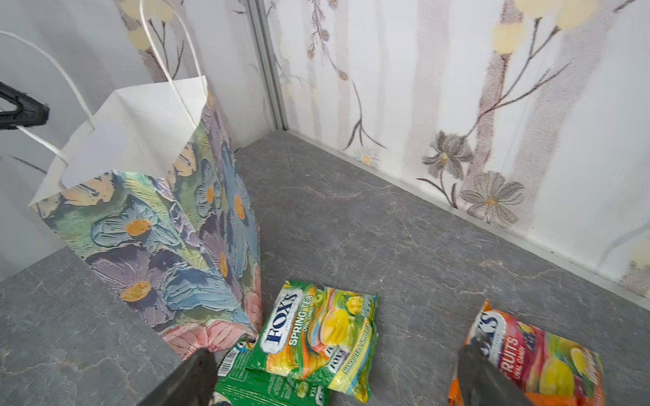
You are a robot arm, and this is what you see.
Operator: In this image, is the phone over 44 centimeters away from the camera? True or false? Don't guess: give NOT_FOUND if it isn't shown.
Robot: NOT_FOUND
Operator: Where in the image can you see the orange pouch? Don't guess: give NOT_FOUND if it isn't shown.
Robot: column 536, row 365
